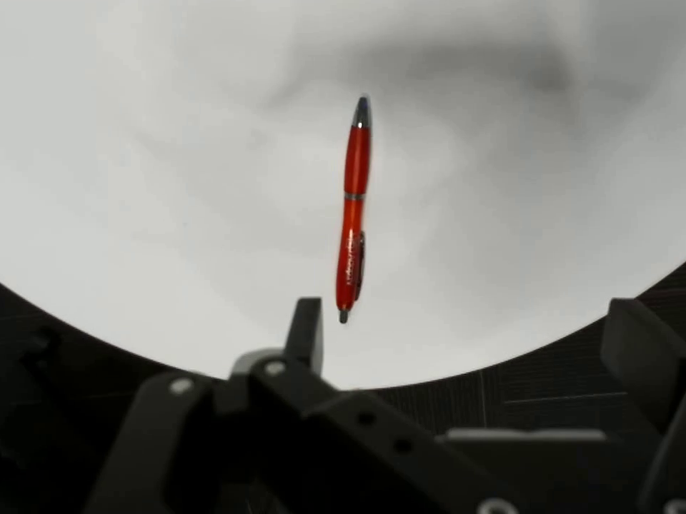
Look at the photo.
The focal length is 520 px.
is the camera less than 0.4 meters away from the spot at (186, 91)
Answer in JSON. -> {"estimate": true}
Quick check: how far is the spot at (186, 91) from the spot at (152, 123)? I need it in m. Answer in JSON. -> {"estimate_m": 0.028}
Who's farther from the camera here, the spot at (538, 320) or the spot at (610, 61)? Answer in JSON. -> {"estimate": "spot at (538, 320)"}
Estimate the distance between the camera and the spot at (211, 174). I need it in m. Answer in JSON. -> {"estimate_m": 0.312}
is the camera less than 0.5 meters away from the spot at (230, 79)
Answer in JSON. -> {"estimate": true}
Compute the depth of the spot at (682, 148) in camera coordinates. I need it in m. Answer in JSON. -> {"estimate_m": 0.281}
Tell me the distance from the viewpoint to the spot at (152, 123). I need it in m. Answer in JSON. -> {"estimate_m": 0.303}
